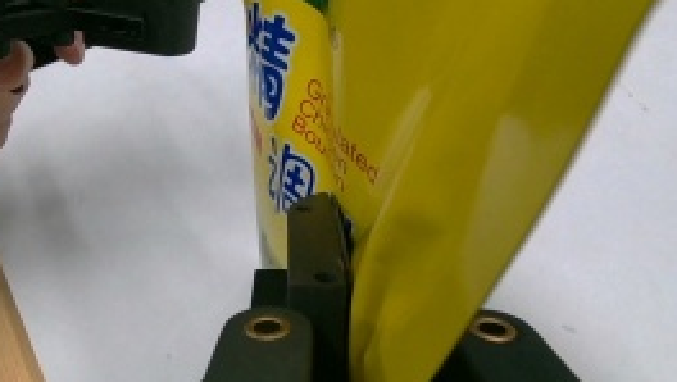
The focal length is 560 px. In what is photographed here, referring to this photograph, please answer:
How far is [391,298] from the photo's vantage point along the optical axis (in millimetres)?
72

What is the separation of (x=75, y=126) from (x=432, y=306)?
13.68 inches

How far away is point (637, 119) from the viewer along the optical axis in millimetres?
300

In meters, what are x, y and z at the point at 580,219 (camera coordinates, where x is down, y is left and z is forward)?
(0.013, -0.106, 0.252)

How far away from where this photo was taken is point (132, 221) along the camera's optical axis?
0.928ft

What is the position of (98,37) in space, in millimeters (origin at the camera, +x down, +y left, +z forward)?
(-54, 84, 192)

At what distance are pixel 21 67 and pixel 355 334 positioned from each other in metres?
0.180

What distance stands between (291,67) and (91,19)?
0.110 meters

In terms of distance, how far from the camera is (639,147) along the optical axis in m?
0.283

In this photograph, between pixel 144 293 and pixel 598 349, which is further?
pixel 144 293

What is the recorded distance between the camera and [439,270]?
0.063 metres

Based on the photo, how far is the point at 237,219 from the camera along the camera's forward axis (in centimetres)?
27.5

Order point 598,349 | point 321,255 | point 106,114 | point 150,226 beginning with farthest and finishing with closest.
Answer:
point 106,114, point 150,226, point 598,349, point 321,255

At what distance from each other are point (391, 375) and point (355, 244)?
28 mm

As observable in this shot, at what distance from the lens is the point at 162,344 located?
22.3cm

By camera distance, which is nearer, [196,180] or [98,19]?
[98,19]

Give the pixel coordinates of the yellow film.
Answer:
(437, 129)

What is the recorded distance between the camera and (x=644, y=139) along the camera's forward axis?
287mm
